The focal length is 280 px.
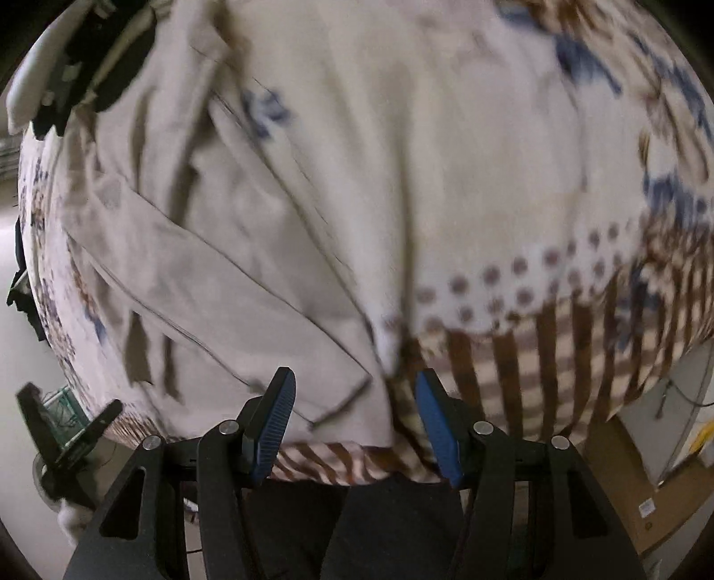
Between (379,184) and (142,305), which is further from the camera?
(142,305)

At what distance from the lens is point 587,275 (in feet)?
0.423

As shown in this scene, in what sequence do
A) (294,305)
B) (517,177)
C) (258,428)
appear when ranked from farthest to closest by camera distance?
(294,305), (517,177), (258,428)

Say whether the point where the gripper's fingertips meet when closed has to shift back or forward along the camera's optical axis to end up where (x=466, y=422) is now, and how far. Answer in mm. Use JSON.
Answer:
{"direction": "back", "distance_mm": 47}

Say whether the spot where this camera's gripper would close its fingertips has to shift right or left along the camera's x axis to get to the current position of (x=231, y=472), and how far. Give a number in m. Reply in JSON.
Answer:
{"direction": "left", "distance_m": 0.035}

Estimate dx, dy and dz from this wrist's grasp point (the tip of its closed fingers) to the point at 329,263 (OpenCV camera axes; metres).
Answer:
(-0.017, -0.059, 0.034)

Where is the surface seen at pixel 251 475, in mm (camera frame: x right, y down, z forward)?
(-30, 50, 64)

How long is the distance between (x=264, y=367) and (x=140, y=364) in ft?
0.624

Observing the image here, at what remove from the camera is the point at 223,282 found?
0.575 feet

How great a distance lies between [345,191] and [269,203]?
0.149 ft

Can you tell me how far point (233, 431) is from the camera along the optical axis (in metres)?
0.076

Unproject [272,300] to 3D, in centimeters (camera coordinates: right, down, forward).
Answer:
(-5.4, 0.0, 17.3)

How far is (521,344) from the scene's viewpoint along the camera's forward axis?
15.4cm

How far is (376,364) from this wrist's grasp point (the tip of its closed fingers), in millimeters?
46

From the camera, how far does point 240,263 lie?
0.554ft

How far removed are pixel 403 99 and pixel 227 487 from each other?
181 millimetres

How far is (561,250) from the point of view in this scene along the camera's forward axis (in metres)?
0.130

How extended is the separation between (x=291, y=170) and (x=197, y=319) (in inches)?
5.36

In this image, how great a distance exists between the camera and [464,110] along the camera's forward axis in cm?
11.5

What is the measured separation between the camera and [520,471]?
0.061m

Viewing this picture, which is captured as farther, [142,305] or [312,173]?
[142,305]

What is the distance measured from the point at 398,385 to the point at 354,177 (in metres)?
0.134

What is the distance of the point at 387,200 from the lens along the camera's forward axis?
0.138m

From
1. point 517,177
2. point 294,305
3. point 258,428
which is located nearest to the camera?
point 258,428

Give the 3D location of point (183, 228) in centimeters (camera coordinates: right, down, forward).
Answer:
(-12.5, -5.3, 16.5)

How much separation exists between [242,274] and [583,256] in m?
0.221
